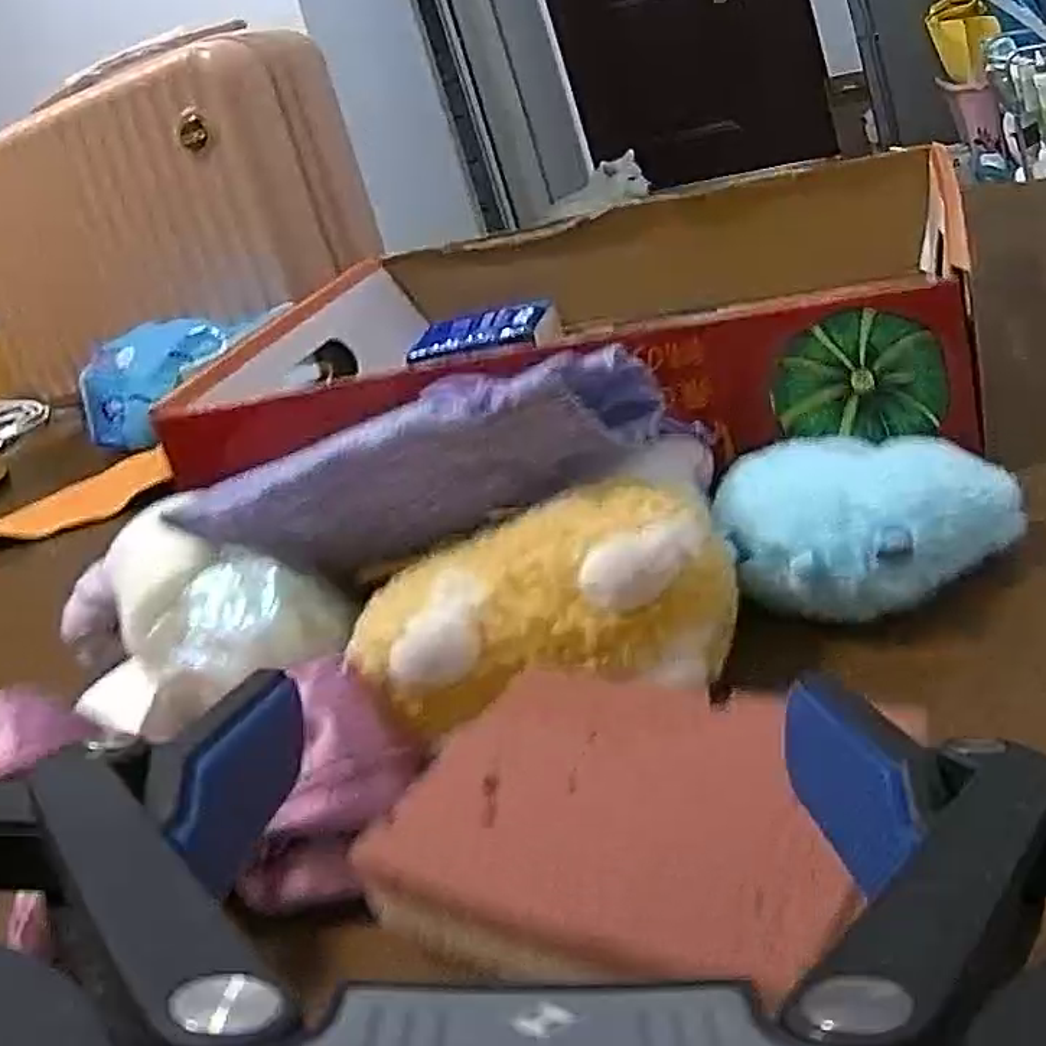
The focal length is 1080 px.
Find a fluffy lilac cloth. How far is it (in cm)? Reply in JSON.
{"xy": [475, 447], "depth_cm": 28.4}
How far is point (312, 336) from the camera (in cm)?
54.8
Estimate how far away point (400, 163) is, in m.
3.327
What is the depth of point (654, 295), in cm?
58.3
